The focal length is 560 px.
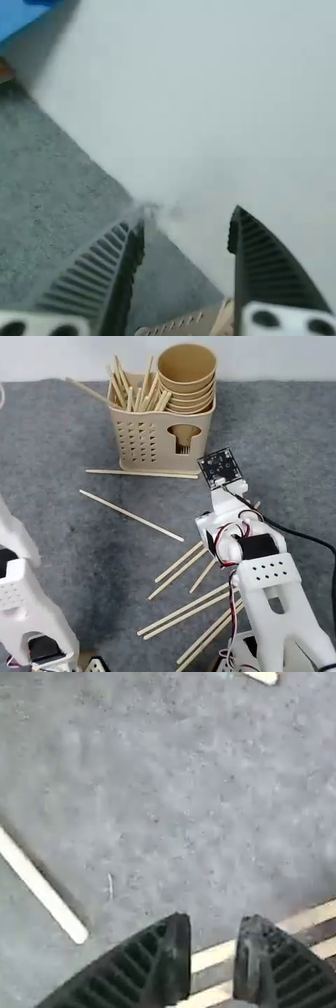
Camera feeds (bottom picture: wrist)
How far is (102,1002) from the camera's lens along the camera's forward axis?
0.10 meters

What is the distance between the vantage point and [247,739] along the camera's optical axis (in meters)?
0.21

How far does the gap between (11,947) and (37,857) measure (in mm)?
31

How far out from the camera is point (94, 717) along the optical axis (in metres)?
0.22

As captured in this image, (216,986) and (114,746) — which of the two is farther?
(114,746)

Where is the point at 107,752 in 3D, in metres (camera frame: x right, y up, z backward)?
(-0.022, 0.032, -0.213)

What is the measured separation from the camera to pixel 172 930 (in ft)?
0.41

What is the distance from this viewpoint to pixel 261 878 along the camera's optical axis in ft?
0.66

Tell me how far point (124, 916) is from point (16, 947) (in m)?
0.04

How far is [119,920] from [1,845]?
0.05m

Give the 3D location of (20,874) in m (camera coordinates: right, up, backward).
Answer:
(-0.050, -0.012, -0.202)

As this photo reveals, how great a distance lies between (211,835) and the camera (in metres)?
0.21

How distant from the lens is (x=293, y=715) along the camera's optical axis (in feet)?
0.71

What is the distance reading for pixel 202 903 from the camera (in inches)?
7.90

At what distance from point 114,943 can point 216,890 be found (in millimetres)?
39

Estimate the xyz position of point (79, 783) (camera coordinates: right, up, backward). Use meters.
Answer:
(-0.032, 0.021, -0.211)

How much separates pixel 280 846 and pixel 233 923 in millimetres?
33

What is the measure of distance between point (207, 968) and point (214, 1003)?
1.2 cm

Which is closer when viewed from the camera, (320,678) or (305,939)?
(305,939)

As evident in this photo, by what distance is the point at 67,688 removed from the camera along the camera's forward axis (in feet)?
0.72
